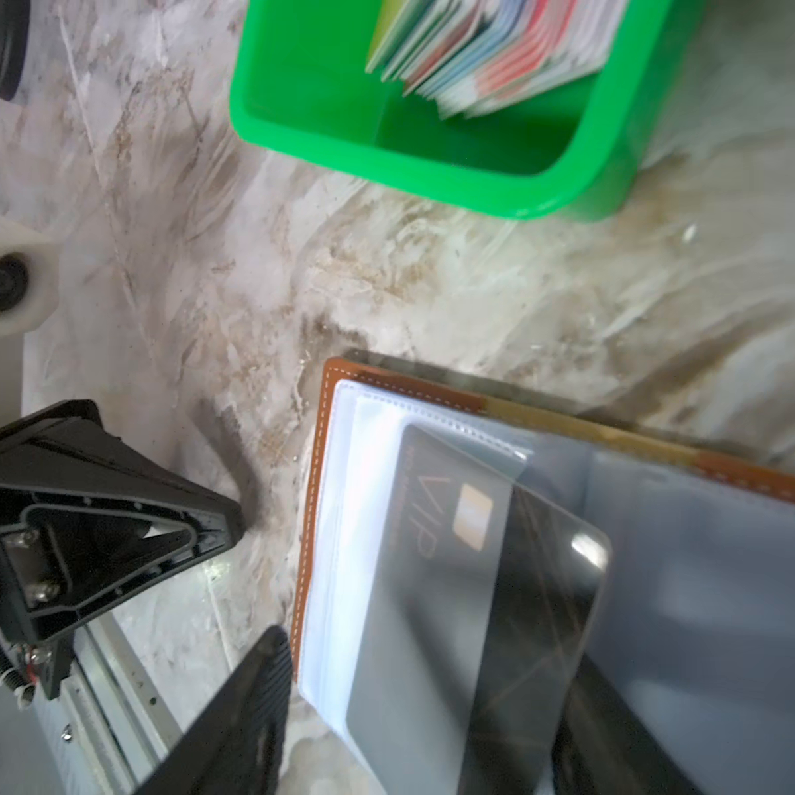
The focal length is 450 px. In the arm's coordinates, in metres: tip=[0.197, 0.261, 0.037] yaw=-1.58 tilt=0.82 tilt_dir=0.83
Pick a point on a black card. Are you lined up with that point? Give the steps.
Black card: at (476, 585)
Going straight down, the gripper lands at: (430, 641)
Gap right in the picture ≈ 0.013 m
Gap up in the picture ≈ 0.014 m
Picture right, in the arm's axes = (cos(yaw), sin(yaw)) = (cos(-1.58), sin(-1.58)) = (-0.009, -1.000)
Picture up, in the arm's axes = (-sin(yaw), cos(yaw)) = (1.000, -0.009)
Move = gap right × picture right + gap up × picture up = 0.013 × (-0.009, -1.000) + 0.014 × (1.000, -0.009) = (0.014, -0.013) m
New position = tip + move = (0.197, 0.261) + (0.014, -0.013) = (0.211, 0.248) m
Distance to move = √(0.014² + (-0.013)²) = 0.019 m
Lined up (within 0.02 m)? 0.019 < 0.02, so yes
